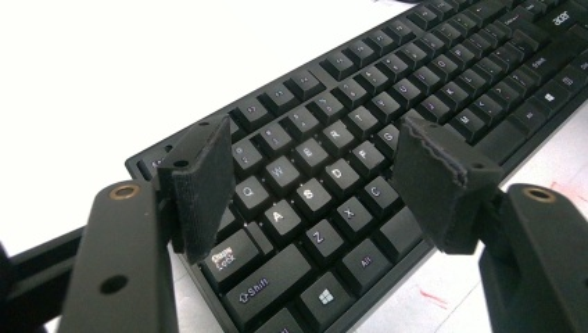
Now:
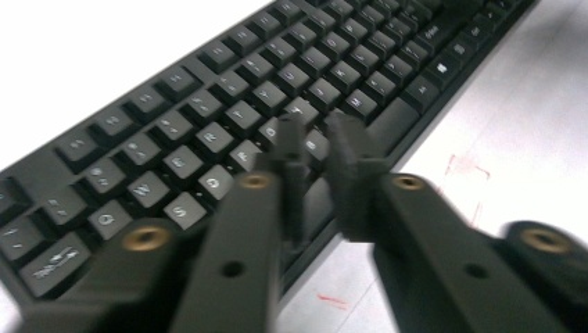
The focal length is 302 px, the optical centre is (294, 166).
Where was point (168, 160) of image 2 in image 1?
[299, 149]
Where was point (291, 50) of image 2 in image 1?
[404, 66]
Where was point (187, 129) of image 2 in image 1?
[315, 125]
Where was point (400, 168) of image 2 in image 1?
[501, 187]
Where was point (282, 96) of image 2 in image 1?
[397, 106]
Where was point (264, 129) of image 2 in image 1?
[382, 134]
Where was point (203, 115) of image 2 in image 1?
[328, 114]
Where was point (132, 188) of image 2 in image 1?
[269, 168]
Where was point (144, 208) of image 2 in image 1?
[279, 187]
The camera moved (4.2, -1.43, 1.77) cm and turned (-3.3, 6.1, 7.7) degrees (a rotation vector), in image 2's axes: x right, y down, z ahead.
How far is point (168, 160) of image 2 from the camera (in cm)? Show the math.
Match in image 1: (299, 149)
Lens distortion: small
Corrected for the turn = (299, 149) rotated by (3.3, -6.1, -7.7) degrees = (263, 133)
Parallax in x = 263 - 168 = 95 px
Pixels from centre = 263 - 294 = -31 px
Depth = (focal length × move right - pixels from centre × move ahead) / parallax = (302 × 4.2 - (-31) × 1.77) / 95 = (1268.4 - (-54.87)) / 95 = 1323.27 / 95 = 13.9 cm
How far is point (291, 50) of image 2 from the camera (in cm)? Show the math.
Match in image 1: (404, 66)
Lens distortion: small
Corrected for the turn = (404, 66) rotated by (3.3, -6.1, -7.7) degrees = (356, 38)
Parallax in x = 356 - 291 = 65 px
Pixels from centre = 356 - 294 = 62 px
Depth = (focal length × move right - pixels from centre × move ahead) / parallax = (302 × 4.2 - 62 × 1.77) / 65 = (1268.4 - 109.74) / 65 = 1158.66 / 65 = 17.8 cm
